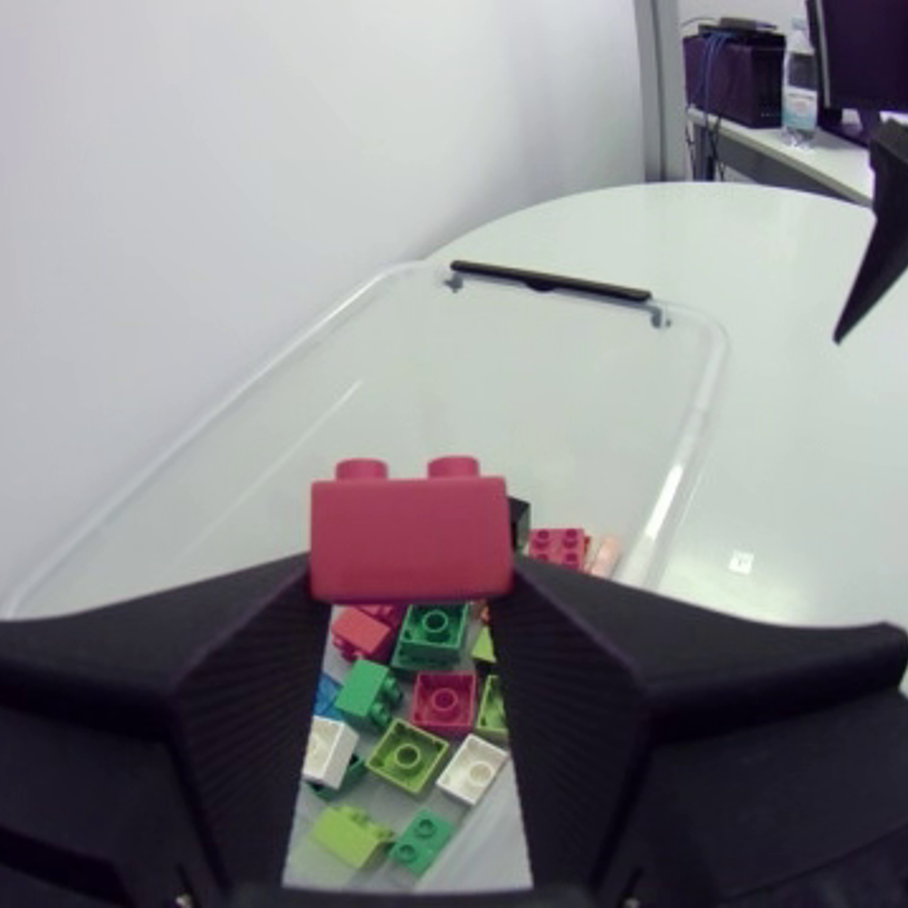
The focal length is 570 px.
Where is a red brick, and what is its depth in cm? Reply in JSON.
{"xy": [413, 527], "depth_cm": 8.5}
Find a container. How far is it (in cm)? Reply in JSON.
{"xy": [380, 378], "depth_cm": 30.8}
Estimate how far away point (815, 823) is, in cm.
2.7
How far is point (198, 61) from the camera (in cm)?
42.5
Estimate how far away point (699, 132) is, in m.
1.169
